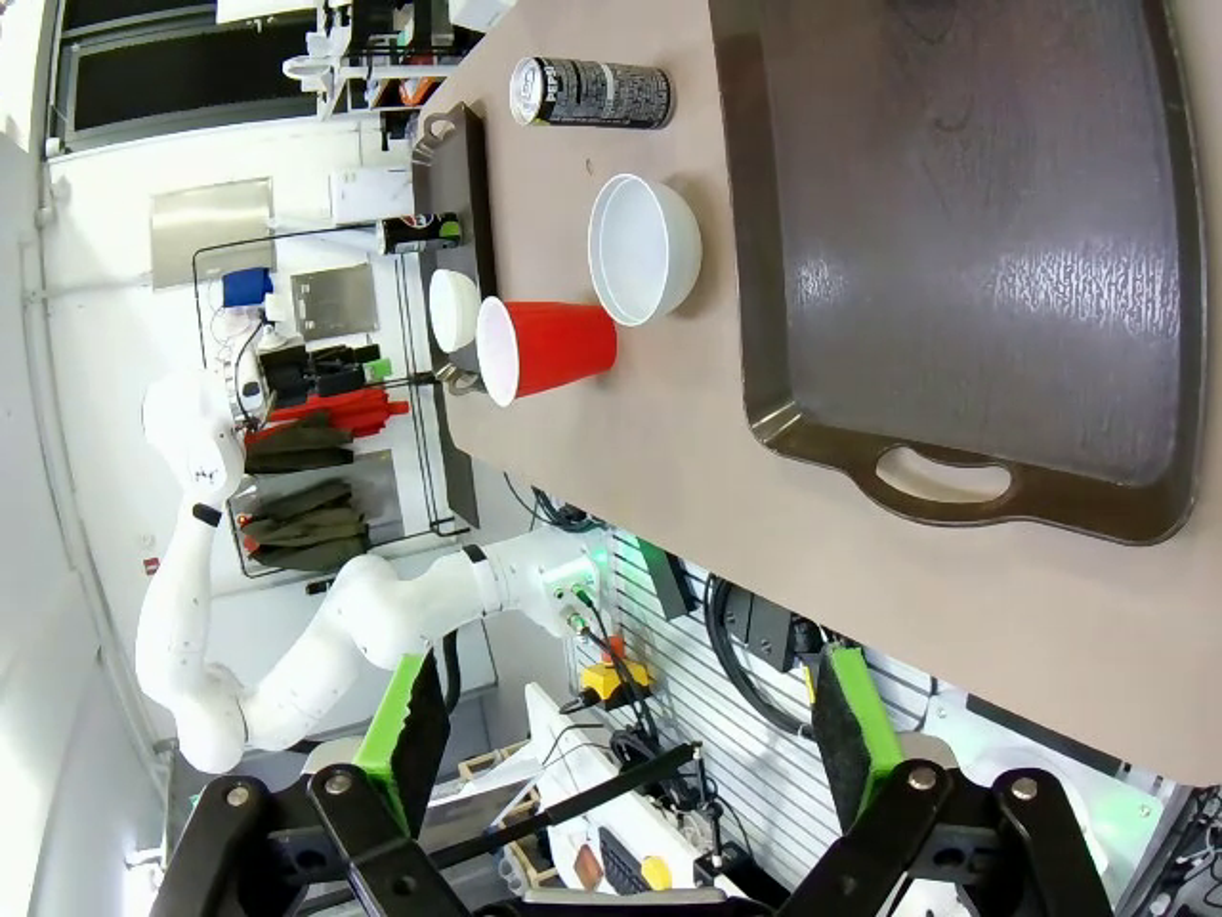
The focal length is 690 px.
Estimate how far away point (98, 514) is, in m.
3.156
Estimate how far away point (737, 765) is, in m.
0.857
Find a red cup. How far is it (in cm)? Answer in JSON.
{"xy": [537, 348], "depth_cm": 57.1}
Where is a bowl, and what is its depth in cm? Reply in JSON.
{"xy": [646, 253], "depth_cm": 53.9}
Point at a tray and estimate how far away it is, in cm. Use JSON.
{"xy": [965, 176], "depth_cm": 28.9}
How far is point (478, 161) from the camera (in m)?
0.802
